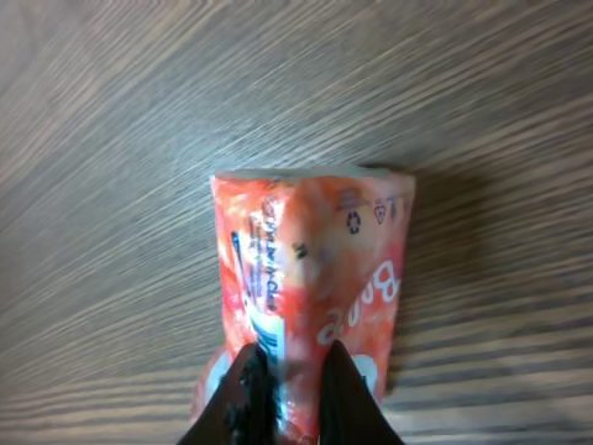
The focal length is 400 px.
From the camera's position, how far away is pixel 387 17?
0.115 meters

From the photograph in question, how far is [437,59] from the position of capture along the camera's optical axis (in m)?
0.110

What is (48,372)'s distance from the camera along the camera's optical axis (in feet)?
0.749

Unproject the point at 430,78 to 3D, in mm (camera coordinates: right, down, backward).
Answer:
(37, -40, -111)

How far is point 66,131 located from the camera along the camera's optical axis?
0.200 metres

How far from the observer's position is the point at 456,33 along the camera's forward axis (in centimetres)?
10.6

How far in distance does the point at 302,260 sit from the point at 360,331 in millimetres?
34

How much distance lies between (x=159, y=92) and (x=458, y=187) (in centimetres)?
12.2

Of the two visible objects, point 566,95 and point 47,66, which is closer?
point 566,95

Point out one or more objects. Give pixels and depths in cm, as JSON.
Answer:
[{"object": "orange packet", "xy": [313, 265], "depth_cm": 7.4}]

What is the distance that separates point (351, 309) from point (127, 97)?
14.2 centimetres

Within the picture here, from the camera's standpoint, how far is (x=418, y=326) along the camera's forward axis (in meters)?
0.119

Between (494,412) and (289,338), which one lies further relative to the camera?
(494,412)

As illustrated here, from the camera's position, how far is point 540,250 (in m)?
0.101

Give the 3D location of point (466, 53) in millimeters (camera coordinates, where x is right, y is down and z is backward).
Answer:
(45, -45, -106)

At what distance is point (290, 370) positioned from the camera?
77 mm

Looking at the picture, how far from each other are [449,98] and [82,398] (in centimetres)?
22.7

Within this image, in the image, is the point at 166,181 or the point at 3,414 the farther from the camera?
the point at 3,414
